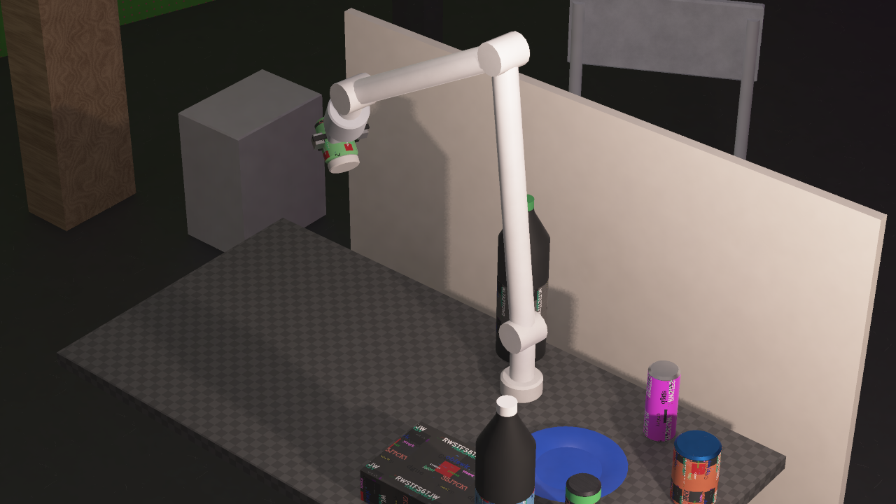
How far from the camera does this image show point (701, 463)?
302.0 centimetres

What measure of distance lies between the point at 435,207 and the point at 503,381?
59.6 cm

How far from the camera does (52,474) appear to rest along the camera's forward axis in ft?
13.816

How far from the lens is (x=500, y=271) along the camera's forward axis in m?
3.322

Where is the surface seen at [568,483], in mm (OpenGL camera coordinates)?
(180, -345, -2929)

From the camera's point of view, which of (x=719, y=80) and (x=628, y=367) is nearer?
(x=628, y=367)

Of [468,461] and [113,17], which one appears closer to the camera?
[468,461]

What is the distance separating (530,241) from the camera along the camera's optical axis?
3.270 meters

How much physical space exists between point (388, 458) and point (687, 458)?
0.468 m

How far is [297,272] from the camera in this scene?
3.632m

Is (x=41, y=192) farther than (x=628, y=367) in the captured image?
Yes

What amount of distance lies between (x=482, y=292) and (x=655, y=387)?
0.725 metres

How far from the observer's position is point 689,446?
3.039m

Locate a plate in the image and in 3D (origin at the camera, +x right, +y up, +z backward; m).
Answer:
(574, 458), at (0.205, -0.334, -3.181)

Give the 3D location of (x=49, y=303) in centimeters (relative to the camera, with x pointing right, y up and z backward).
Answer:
(-96.5, -12.4, -474.6)

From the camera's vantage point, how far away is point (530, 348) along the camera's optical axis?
3.263 meters

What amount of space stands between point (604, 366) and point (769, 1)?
2737 mm

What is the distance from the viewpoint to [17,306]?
473.5 centimetres
